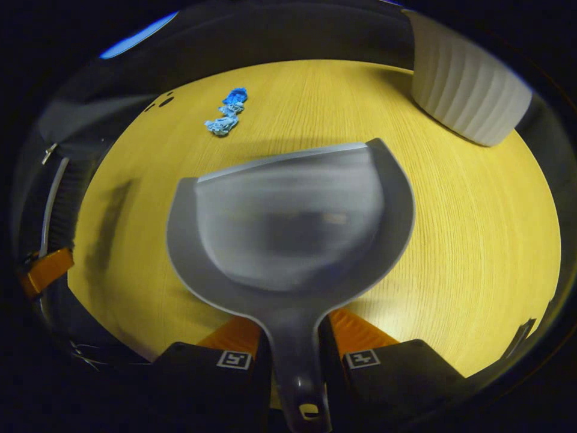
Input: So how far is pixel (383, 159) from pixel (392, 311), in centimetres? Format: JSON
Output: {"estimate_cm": 15.1}
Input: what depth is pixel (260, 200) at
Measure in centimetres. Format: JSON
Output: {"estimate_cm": 17.6}
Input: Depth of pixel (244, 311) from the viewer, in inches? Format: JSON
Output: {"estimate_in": 4.4}
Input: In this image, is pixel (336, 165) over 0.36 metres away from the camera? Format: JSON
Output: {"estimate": false}
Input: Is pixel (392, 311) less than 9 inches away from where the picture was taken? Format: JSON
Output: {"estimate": true}
